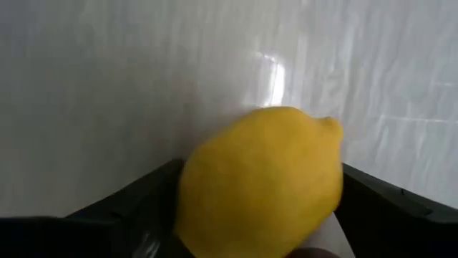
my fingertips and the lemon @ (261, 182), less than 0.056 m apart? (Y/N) Y.
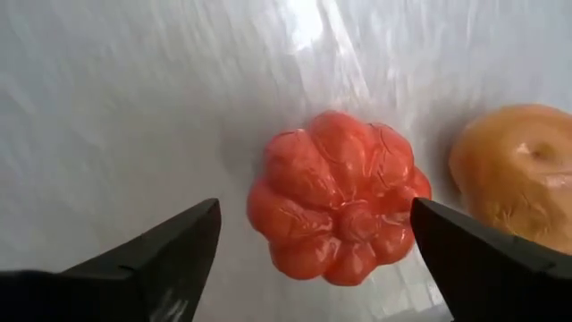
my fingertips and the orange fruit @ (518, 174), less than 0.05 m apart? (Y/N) N.
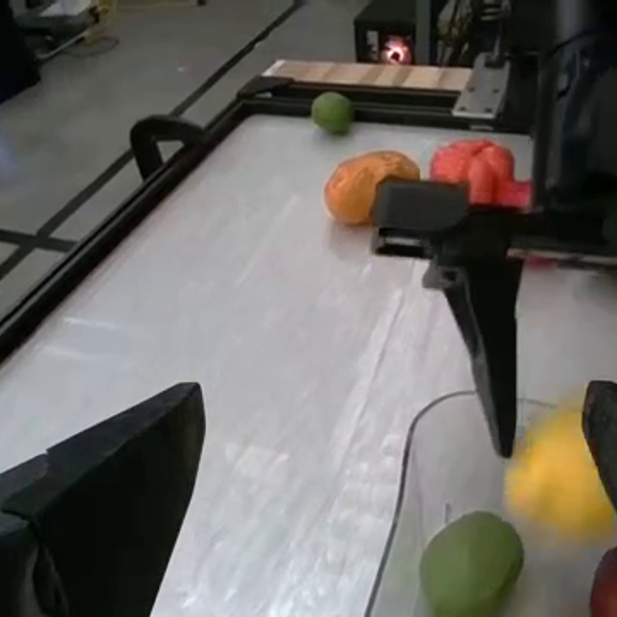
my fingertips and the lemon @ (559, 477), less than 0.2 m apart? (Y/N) Y.
